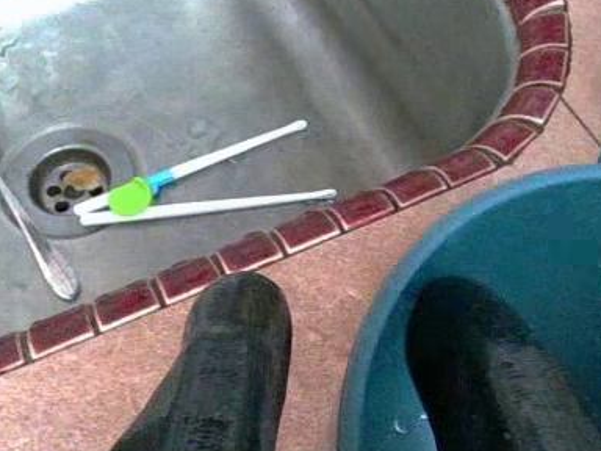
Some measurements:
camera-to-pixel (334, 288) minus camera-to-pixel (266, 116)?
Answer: -23.5cm
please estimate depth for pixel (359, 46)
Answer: 39.3cm
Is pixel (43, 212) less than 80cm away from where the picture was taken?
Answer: yep
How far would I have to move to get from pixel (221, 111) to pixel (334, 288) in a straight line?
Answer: 26.3cm
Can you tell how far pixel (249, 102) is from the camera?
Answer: 42.7cm
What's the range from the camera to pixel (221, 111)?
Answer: 42.4cm
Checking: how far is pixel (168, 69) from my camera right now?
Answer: 43.8cm
